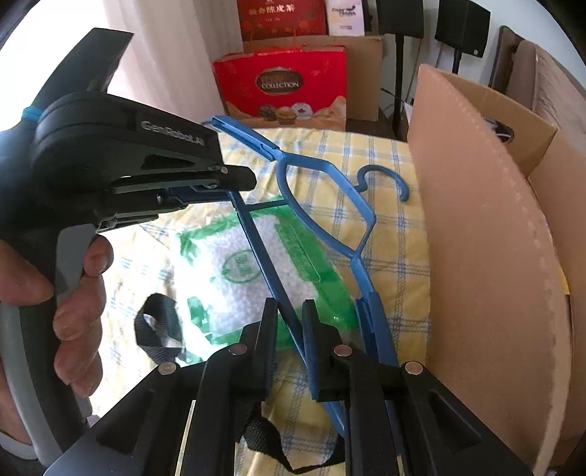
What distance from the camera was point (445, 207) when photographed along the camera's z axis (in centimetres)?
14.6

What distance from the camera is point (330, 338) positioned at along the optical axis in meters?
0.088

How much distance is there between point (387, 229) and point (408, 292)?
60mm

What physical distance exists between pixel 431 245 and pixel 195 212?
0.748ft

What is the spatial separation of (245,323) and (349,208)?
0.135 metres

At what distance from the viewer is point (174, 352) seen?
5.27 inches

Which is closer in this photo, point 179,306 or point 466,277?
point 466,277

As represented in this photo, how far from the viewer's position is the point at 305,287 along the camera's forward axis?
0.492 feet

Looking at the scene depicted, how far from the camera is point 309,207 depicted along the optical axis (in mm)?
213

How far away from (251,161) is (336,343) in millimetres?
228

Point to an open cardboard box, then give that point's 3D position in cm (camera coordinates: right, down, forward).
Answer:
[483,240], at (10.0, 0.0, 9.2)

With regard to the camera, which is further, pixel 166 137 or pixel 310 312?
pixel 310 312

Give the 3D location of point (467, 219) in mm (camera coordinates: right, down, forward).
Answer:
(106, -12, 111)

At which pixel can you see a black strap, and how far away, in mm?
(154, 326), 150 mm

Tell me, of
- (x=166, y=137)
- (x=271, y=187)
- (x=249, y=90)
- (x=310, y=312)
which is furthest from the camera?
(x=249, y=90)

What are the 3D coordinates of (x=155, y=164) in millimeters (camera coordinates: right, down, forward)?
(-61, -33, 86)

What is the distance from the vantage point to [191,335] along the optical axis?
13.9 centimetres

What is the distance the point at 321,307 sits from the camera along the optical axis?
5.57 inches

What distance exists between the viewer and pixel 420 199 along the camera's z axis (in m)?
0.205
